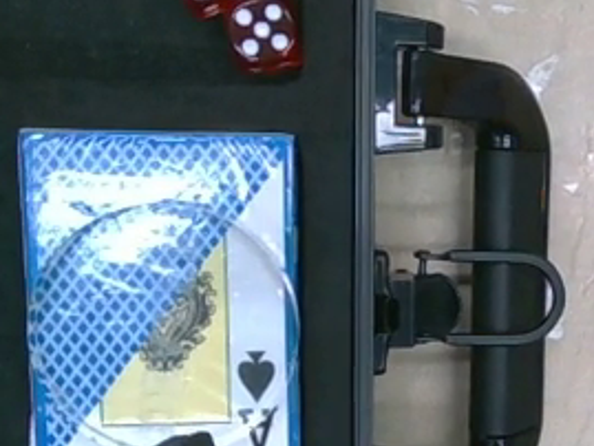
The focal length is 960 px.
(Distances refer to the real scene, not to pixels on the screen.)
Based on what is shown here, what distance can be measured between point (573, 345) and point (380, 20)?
12.8 cm

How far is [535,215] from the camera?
0.285 metres

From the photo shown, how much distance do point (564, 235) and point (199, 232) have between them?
0.125 m

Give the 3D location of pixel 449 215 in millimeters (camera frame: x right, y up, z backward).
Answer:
(49, 3, -302)

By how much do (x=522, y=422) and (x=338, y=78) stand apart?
120mm

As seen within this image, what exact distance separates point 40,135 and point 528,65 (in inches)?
5.76

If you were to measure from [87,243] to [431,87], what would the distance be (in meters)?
0.097

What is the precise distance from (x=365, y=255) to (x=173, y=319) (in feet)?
0.168

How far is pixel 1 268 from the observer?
0.259 m

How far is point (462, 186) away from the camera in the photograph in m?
0.301

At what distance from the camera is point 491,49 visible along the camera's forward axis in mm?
302

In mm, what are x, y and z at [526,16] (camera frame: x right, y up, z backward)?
(73, 66, -300)

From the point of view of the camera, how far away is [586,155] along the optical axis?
0.989 ft

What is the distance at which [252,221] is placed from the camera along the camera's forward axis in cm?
24.7

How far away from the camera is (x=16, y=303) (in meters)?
0.260

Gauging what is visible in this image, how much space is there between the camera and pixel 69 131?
0.249 meters

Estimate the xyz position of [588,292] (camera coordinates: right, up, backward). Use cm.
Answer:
(9.6, -2.3, -30.5)

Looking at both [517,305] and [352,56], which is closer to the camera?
[352,56]

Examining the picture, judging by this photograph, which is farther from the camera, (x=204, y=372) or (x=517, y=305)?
(x=517, y=305)

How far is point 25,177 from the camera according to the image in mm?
250
